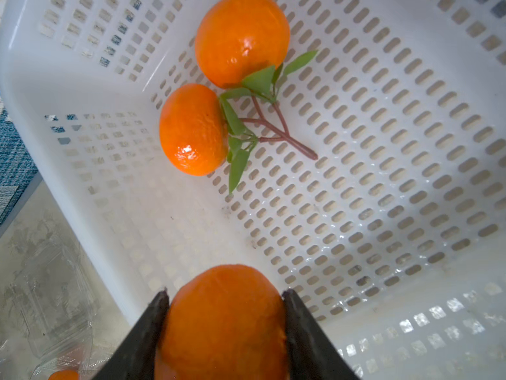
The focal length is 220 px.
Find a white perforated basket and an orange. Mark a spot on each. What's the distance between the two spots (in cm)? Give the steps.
White perforated basket: at (396, 228), depth ≈ 16.1 cm
Orange: at (244, 32), depth ≈ 13.2 cm
Offset across the image ≈ 16.3 cm
Depth offset = 16.1 - 13.2 = 2.9 cm
Total distance = √(offset across the image² + depth offset²) = √(16.3² + 2.9²) = 16.6 cm
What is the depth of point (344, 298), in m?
0.180
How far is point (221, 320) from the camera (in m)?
0.080
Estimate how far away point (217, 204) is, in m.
0.209
